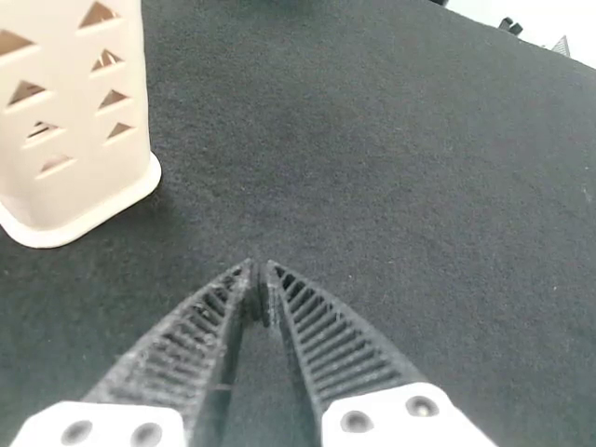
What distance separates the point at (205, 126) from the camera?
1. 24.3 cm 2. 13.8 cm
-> 1
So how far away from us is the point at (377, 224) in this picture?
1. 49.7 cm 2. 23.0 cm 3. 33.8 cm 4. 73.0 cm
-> 2
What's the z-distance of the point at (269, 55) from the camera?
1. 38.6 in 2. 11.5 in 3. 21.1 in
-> 2
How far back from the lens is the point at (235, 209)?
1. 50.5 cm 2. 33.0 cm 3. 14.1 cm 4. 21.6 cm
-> 4
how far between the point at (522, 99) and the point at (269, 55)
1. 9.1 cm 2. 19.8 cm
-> 2
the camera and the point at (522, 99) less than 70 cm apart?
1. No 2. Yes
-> 2
